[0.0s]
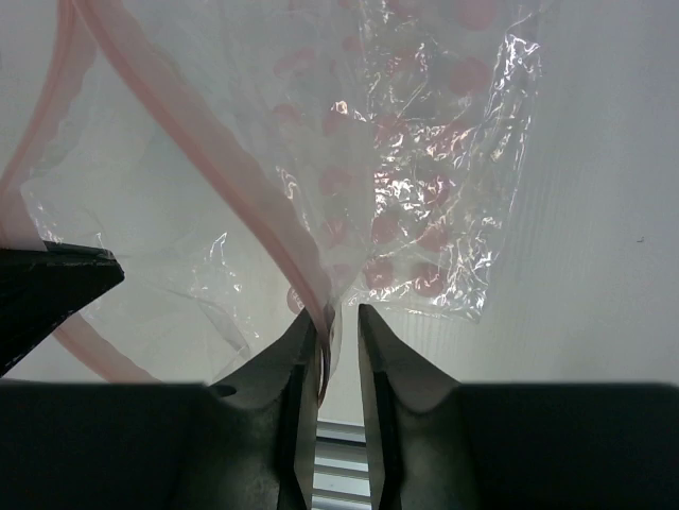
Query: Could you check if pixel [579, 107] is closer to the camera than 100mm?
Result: No.
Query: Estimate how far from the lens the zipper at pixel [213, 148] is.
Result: Around 340mm.
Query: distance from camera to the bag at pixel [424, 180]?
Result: Around 319mm.
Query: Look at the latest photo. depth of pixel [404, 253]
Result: Around 337mm.
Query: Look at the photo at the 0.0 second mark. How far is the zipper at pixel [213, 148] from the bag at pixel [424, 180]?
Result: Around 173mm.
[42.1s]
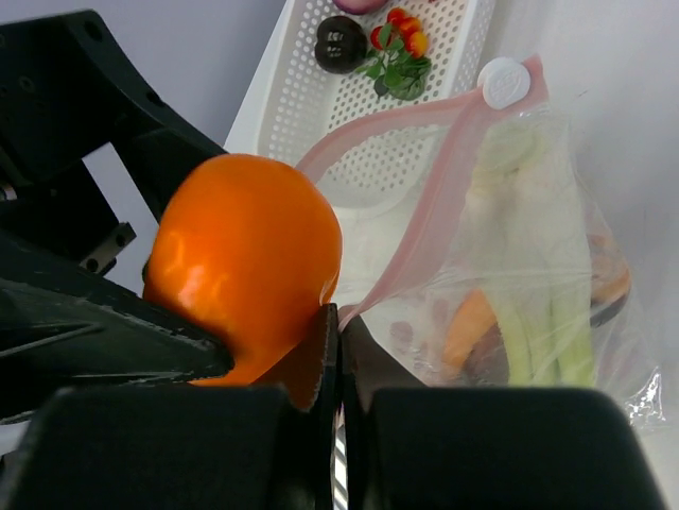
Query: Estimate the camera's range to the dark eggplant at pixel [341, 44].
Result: Around 484mm.
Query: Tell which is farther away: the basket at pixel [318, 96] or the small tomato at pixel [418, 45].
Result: The basket.
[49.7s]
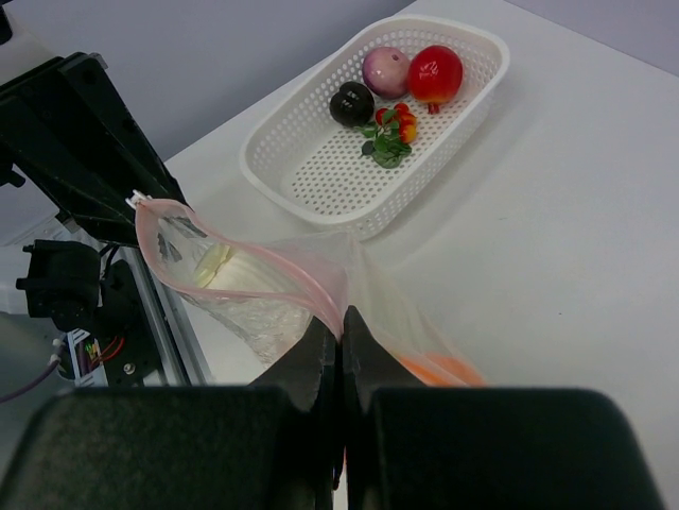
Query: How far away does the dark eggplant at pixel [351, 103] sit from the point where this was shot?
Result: Around 596mm.
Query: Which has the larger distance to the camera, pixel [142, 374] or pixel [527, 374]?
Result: Pixel [142, 374].
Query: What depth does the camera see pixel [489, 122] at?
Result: Around 576mm.
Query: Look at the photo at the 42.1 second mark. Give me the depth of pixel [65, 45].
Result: Around 159mm.
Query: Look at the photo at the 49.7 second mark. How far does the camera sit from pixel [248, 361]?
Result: Around 493mm.
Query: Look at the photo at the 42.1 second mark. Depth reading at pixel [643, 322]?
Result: Around 327mm.
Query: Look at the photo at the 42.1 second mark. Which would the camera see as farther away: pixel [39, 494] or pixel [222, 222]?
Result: Pixel [222, 222].
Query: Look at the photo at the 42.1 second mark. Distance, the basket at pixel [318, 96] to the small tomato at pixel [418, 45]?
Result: Around 144mm.
